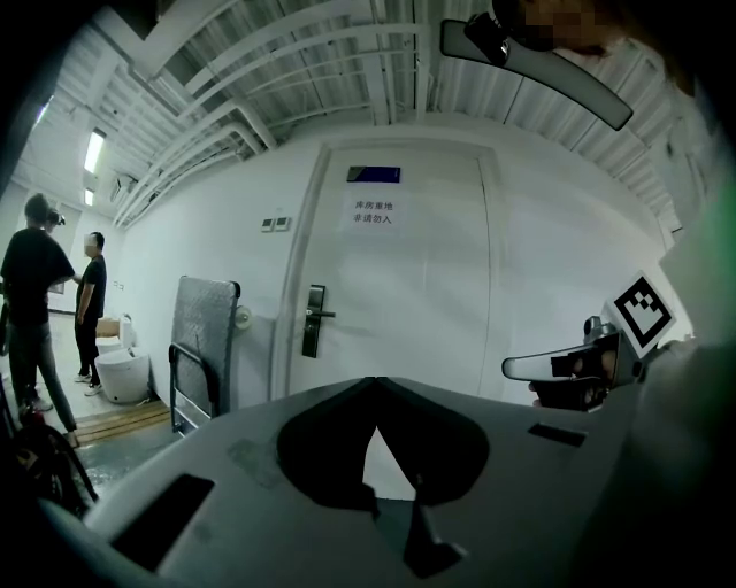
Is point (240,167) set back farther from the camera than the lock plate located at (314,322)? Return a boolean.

true

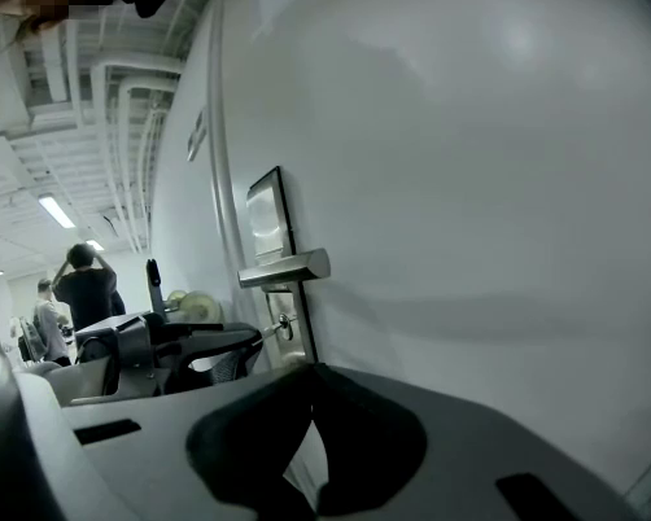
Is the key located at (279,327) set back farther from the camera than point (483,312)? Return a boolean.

true

